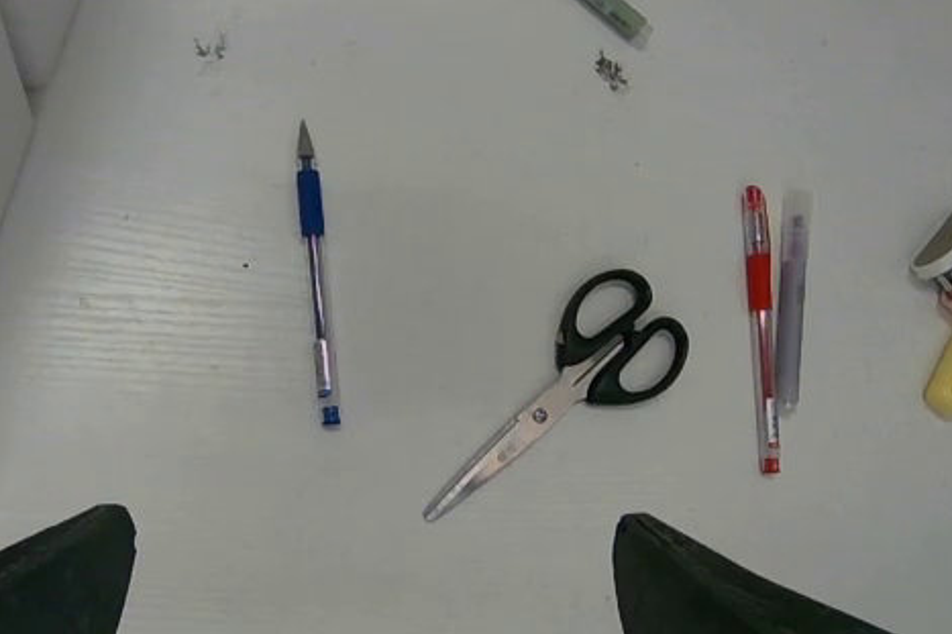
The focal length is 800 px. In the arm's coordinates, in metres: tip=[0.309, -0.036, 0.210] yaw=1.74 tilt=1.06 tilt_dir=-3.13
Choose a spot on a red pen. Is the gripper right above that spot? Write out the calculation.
Red pen: at (757, 206)
Going straight down, the gripper lands at: (256, 540)
Error right in the image: about 0.249 m
Error up in the image: about 0.174 m
Image right, in the arm's axes = (cos(yaw), sin(yaw)) = (cos(1.74), sin(1.74)) = (-0.168, 0.986)
Image up, in the arm's axes = (-sin(yaw), cos(yaw)) = (-0.986, -0.168)
Move = error right * image right + error up * image up = 0.249 * (-0.168, 0.986) + 0.174 * (-0.986, -0.168) = (-0.213, 0.216) m
Target = tip + move = (0.309, -0.036) + (-0.213, 0.216) = (0.096, 0.180) m
Length of the move = sqrt((-0.213)^2 + 0.216^2) = 0.303 m
Lined up (within 0.02 m)? 0.303 >= 0.02, so no
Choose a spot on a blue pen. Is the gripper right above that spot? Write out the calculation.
Blue pen: at (308, 178)
Going straight down, the gripper lands at: (256, 540)
Error right in the image: about 0.016 m
Error up in the image: about 0.157 m
Image right, in the arm's axes = (cos(yaw), sin(yaw)) = (cos(1.74), sin(1.74)) = (-0.168, 0.986)
Image up, in the arm's axes = (-sin(yaw), cos(yaw)) = (-0.986, -0.168)
Move = error right * image right + error up * image up = 0.016 * (-0.168, 0.986) + 0.157 * (-0.986, -0.168) = (-0.157, -0.011) m
Target = tip + move = (0.309, -0.036) + (-0.157, -0.011) = (0.152, -0.047) m
Length of the move = sqrt((-0.157)^2 + (-0.011)^2) = 0.157 m
Lined up (within 0.02 m)? 0.157 >= 0.02, so no
